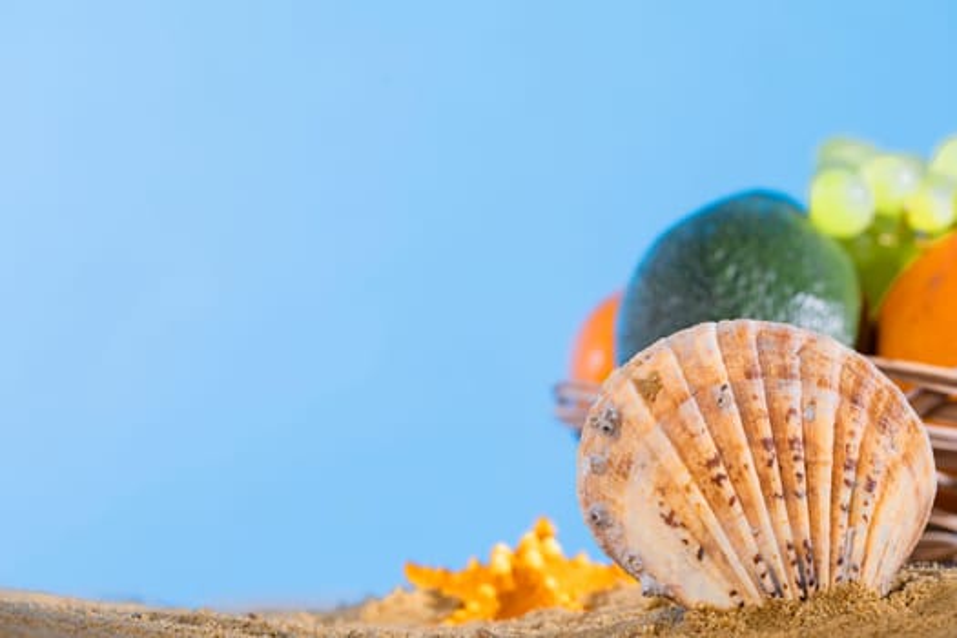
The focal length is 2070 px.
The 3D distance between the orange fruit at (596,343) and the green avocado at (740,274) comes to 10.1 cm.
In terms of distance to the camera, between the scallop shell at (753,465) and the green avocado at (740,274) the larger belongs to the green avocado.
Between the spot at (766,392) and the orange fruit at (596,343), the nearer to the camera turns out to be the spot at (766,392).
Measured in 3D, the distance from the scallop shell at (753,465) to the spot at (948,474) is 14.9 cm.
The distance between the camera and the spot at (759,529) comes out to 52.6 cm.
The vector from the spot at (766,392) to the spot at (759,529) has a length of 3.6 cm.
